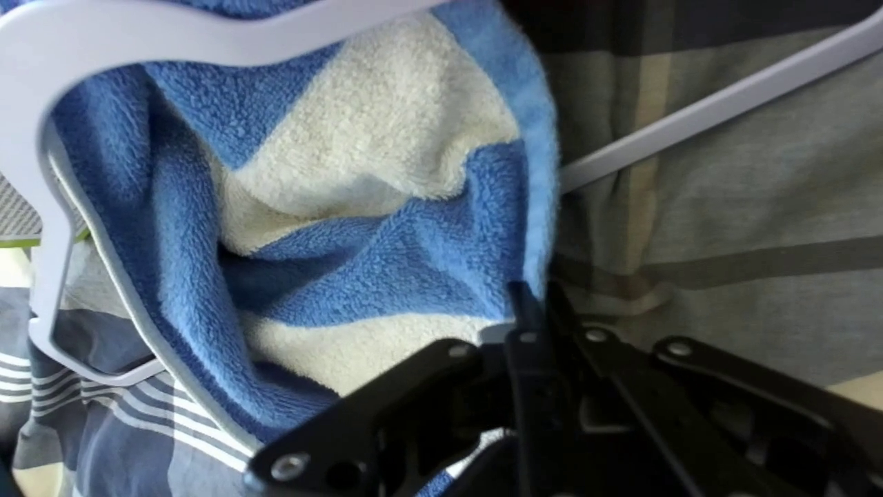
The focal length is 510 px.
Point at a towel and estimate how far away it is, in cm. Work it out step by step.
Pixel: (314, 194)
Edge pixels: (117, 289), (544, 80)
Size in the image = sqrt((544 - 117)^2 + (289 - 80)^2) = 475 px
True size ≈ 16.9 cm
Depth = focal length * true size / size in the image = 510 * 16.9 / 475 = 18.1 cm
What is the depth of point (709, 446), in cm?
8.2
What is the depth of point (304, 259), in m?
0.204
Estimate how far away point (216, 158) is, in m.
0.186
